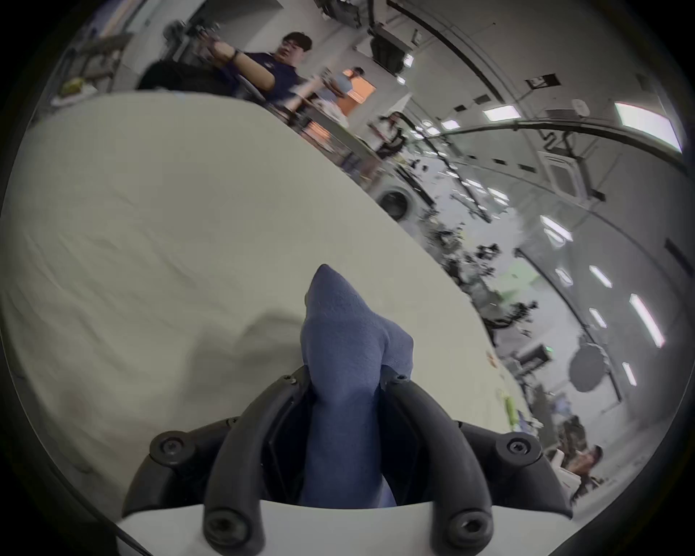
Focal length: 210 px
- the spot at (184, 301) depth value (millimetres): 153
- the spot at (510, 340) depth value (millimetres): 3642
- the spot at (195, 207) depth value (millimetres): 213
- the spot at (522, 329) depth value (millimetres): 3447
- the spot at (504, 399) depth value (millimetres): 698
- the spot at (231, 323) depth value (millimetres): 179
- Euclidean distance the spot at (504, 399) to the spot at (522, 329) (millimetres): 4236
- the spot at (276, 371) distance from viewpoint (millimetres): 184
